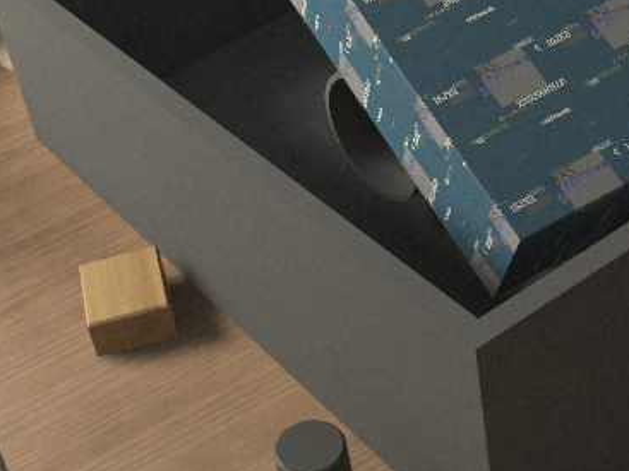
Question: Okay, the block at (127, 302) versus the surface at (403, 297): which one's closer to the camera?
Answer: The surface at (403, 297).

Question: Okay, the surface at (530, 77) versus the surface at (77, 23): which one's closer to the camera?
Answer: The surface at (530, 77).

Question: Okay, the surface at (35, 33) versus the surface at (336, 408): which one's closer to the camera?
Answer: The surface at (336, 408).

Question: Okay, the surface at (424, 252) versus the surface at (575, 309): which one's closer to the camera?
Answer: The surface at (575, 309).

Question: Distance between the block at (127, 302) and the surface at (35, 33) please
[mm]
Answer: 156 mm.

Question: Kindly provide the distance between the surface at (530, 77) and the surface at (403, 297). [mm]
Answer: 127 mm.

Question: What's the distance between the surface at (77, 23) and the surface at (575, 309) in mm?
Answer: 300 mm.

